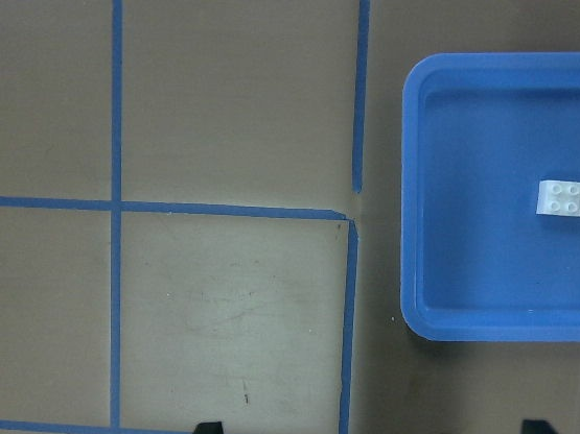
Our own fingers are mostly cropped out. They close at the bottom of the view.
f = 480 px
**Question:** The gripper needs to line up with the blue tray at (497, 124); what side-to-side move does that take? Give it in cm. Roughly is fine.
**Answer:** Right: 14 cm

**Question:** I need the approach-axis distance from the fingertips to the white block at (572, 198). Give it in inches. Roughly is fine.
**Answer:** 12 in

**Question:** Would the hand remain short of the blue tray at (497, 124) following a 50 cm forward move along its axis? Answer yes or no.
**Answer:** No

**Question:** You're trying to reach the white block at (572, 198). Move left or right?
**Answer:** Right

